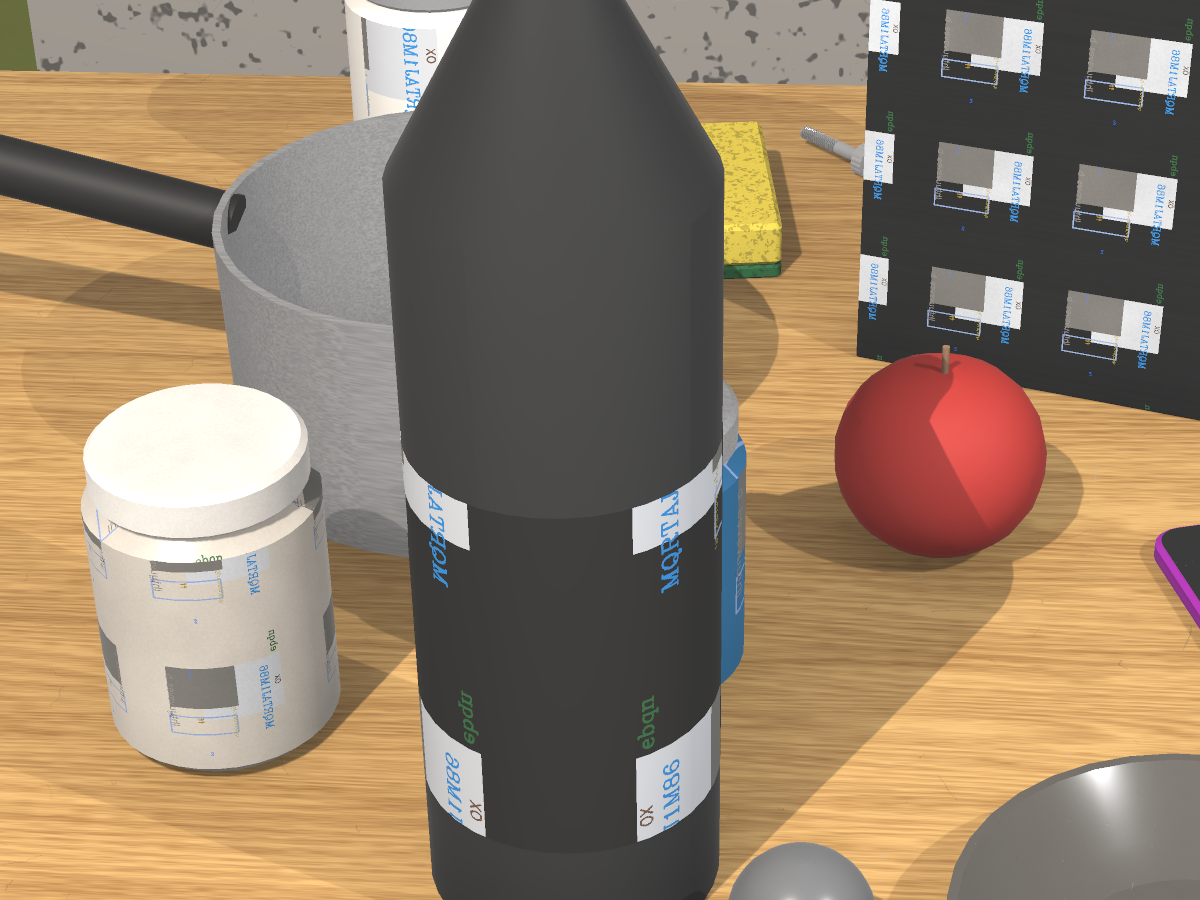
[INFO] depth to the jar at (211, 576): 80 cm.
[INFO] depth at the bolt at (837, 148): 118 cm.
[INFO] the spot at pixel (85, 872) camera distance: 81 cm.
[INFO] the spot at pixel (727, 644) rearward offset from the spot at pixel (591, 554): 17 cm.
